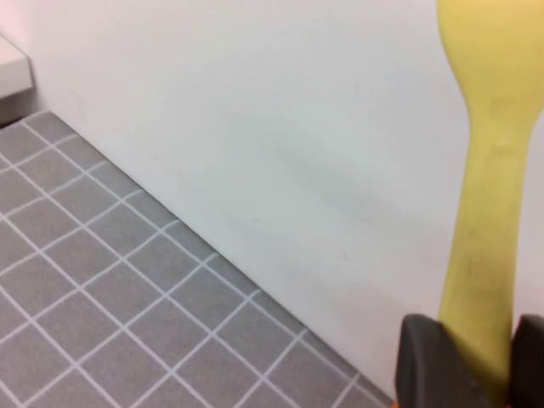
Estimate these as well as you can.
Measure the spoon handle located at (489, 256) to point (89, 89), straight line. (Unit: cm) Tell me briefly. Straight-line distance, the spoon handle located at (489, 256) to point (89, 89): 45.4 cm.
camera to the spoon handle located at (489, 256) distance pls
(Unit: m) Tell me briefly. Measured from the camera, the spoon handle located at (489, 256) is 0.110 m away.
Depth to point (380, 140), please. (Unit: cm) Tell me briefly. The camera sees point (380, 140) at a depth of 30.7 cm.
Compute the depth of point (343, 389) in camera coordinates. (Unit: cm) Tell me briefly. The depth of point (343, 389) is 39.0 cm.
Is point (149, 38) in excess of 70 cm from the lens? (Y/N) N
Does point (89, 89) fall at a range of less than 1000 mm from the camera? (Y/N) Y
